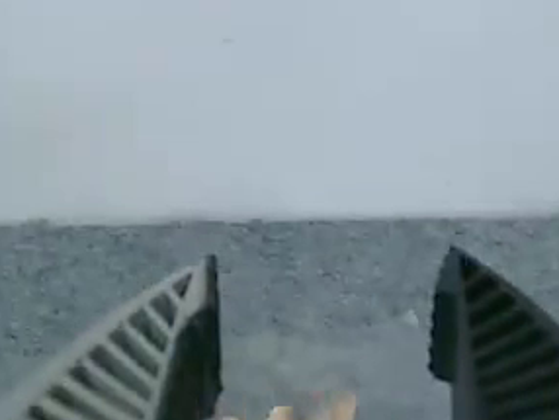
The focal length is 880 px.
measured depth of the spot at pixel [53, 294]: 48 centimeters
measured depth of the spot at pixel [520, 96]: 59 centimeters
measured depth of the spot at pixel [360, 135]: 56 centimeters
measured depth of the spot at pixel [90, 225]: 52 centimeters
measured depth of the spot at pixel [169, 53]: 45 centimeters
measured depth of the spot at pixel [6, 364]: 43 centimeters
